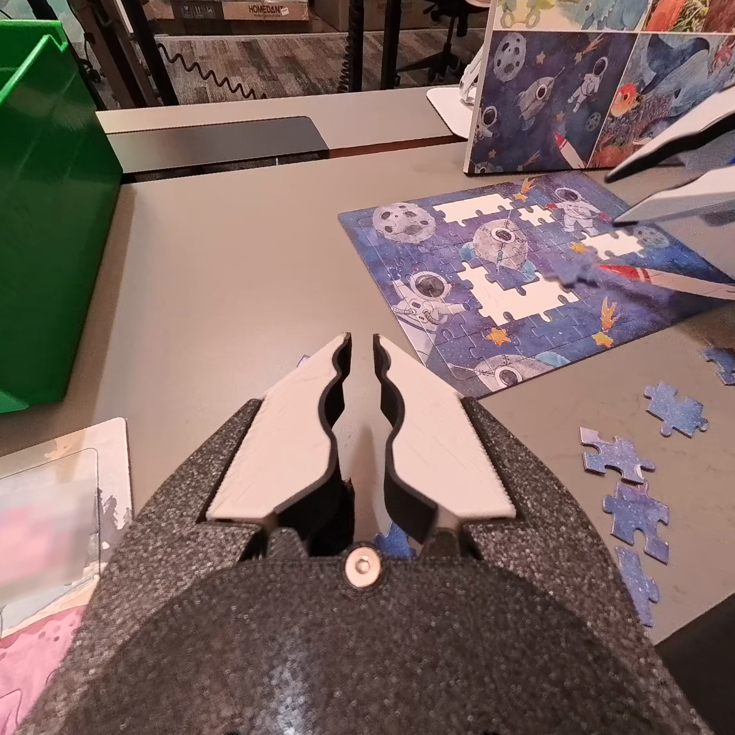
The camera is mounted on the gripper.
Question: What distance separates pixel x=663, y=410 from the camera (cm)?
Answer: About 20.1 cm.

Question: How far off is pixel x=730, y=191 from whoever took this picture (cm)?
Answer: About 18.5 cm.

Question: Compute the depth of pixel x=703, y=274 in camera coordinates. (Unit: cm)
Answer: About 27.6 cm.

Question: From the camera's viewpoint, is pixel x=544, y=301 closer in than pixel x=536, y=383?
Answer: No.

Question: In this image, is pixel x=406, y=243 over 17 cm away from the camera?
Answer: Yes.

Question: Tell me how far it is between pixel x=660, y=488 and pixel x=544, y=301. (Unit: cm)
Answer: About 14.4 cm.

